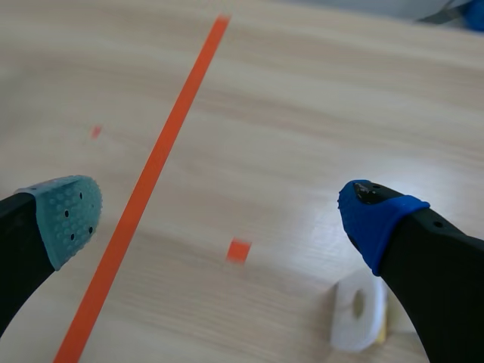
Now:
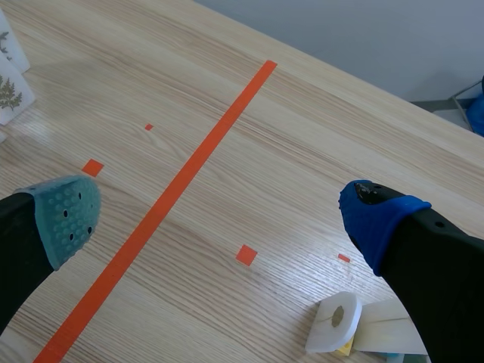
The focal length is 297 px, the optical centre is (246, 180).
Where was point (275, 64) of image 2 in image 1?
[229, 18]
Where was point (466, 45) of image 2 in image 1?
out of view
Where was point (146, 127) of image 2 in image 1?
[94, 131]
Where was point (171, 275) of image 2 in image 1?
[156, 295]
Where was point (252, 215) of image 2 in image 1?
[236, 201]
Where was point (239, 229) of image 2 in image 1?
[224, 221]
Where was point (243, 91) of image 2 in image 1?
[198, 59]
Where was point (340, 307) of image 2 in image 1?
[360, 291]
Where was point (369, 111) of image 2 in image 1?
[350, 42]
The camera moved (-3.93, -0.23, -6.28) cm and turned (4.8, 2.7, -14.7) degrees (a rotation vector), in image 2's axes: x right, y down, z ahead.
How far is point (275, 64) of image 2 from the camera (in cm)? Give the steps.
Same point in image 1: (229, 18)
Lens distortion: small
With the camera's turn undone = (229, 18) rotated by (-4.8, -2.7, 14.7) degrees = (253, 48)
Shift in x = 253 - 275 = -22 px
Pixels from centre = 253 - 246 = 7 px
Depth = (focal length * move right - pixels from centre * move ahead) / shift = (297 * (-3.93) - 7 * (-6.28)) / (-22) = (-1167.21 - (-43.96)) / (-22) = -1123.25 / (-22) = 51.1 cm
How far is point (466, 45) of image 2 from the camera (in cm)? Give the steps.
Same point in image 1: out of view, so can't triangulate
Depth ≈ 118.3 cm
